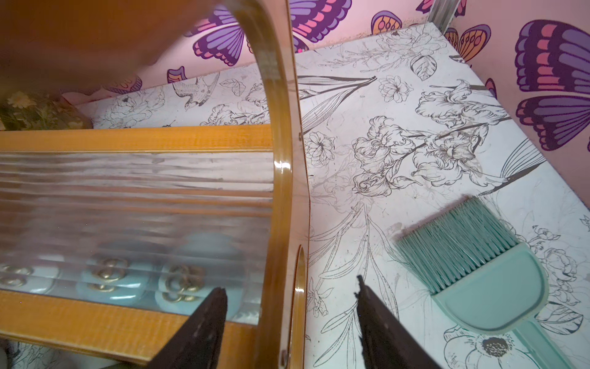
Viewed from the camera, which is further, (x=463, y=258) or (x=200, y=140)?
(x=463, y=258)

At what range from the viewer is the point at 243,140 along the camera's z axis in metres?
0.162

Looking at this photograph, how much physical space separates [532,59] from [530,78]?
0.083ft

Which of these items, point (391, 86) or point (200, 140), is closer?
point (200, 140)

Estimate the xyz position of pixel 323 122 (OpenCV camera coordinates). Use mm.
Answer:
(59, -96, 366)

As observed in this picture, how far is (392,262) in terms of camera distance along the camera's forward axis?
0.830 ft

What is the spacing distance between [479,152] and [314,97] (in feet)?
0.891

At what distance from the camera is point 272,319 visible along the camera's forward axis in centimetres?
9.2

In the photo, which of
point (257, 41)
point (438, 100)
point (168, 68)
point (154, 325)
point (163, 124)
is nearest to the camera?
point (257, 41)

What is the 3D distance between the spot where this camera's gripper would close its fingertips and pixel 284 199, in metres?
0.045

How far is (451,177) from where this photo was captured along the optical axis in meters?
0.291

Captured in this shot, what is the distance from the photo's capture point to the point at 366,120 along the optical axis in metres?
0.355

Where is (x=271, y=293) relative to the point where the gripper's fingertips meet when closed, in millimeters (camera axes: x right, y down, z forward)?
(-9, -2, 2)

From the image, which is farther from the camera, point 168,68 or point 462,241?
point 168,68

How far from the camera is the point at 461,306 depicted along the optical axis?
8.63 inches

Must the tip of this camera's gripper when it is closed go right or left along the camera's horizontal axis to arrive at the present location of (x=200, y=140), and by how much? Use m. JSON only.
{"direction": "left", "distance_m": 0.073}

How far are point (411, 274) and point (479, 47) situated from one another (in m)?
0.441

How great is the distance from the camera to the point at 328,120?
366mm

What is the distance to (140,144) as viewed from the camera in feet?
0.580

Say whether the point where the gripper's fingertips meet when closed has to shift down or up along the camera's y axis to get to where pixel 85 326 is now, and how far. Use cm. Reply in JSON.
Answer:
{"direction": "down", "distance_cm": 2.7}

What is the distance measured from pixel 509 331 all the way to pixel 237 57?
1.971 feet

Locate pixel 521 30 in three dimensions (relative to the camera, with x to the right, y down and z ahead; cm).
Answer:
(37.0, -22.3, 32.8)

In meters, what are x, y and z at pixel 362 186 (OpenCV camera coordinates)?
(0.106, 0.008, 0.303)

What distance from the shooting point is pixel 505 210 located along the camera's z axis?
26.0 centimetres

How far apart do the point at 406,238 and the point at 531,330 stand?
0.129 m

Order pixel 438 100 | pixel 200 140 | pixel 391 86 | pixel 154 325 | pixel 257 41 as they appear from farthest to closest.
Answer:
pixel 391 86 > pixel 438 100 > pixel 200 140 > pixel 154 325 > pixel 257 41

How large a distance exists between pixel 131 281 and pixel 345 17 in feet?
1.834
